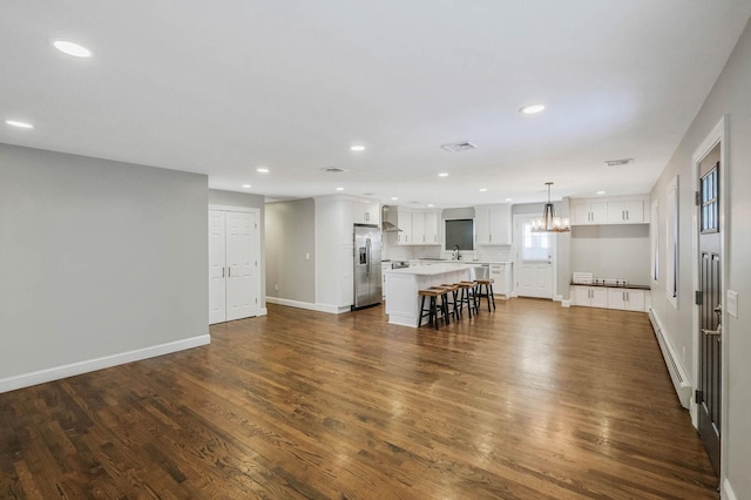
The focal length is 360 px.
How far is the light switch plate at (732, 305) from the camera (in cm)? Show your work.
Edges: (731, 290), (731, 316)
Real span ≈ 13.7 cm
Span in pixels = 316 - 290 = 26 px
Distance = focal length × real span / span in pixels = 360 × 13.7 / 26 = 189.7 cm
